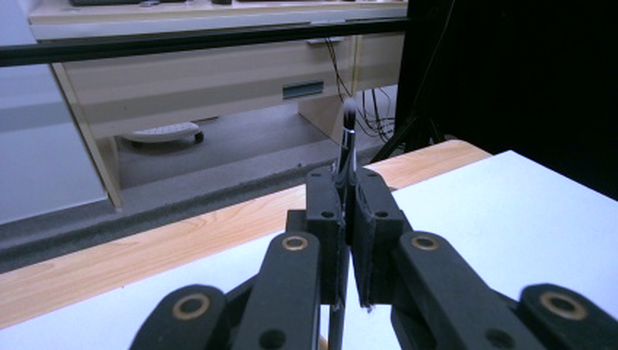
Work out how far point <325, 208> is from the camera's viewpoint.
I'd estimate 84 mm.
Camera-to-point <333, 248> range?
I'd say 80 mm.
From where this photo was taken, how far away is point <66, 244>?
The depth is 1180 mm.
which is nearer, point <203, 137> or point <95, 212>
Point <95, 212>.
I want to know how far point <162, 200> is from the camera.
Looks like 1398 mm.
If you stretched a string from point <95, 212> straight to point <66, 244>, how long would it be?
180 mm or so.
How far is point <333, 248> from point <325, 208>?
11 mm or so.
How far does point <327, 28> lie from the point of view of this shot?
Point <327, 28> sits about 1032 mm away.
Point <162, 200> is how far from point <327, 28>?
I get 994 mm.
